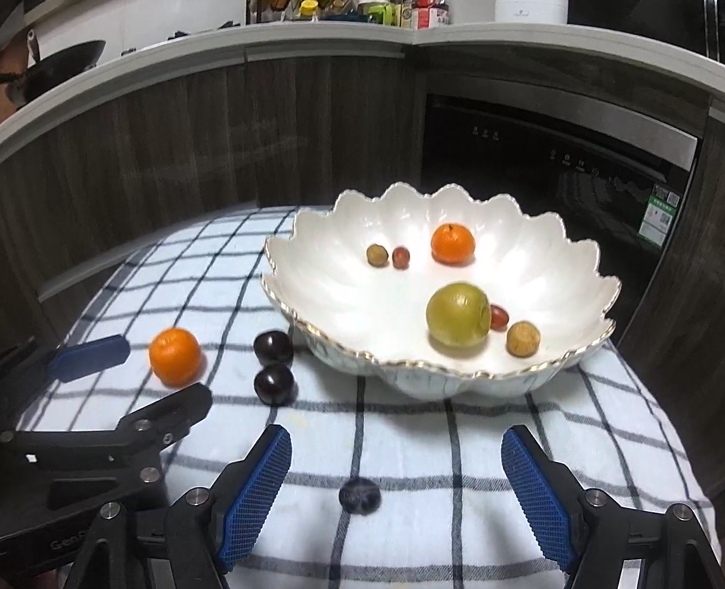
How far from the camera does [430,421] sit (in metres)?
0.199

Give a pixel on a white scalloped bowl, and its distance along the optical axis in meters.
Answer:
(305, 299), 0.264 meters

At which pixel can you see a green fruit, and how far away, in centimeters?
(457,315), 21.8 centimeters

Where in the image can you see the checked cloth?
(501, 478)

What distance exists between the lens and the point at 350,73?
24.52 inches

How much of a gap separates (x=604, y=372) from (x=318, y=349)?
0.724 feet

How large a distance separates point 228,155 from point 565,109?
62.0 centimetres

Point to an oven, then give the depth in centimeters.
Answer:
[566,157], 43.6 centimeters

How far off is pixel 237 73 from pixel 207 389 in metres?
0.638

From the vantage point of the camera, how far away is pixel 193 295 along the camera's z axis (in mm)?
322

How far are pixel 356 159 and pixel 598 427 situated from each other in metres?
0.732

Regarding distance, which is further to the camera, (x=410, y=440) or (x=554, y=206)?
(x=554, y=206)

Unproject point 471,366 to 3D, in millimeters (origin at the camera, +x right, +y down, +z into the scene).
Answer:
(77, 50, 225)

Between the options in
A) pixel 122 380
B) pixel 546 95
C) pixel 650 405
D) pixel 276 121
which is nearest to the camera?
pixel 650 405

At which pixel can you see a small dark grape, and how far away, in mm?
(359,496), 149 mm

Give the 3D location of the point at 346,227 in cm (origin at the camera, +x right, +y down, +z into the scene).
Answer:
(-1.7, -7.0, 34.8)

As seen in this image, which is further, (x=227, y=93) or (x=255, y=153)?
(x=255, y=153)

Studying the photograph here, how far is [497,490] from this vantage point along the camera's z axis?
0.154 meters

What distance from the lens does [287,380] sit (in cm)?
21.4

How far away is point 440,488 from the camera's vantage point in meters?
0.160

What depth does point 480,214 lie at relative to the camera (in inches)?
13.90

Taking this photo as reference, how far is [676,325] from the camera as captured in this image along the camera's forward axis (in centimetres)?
32.1
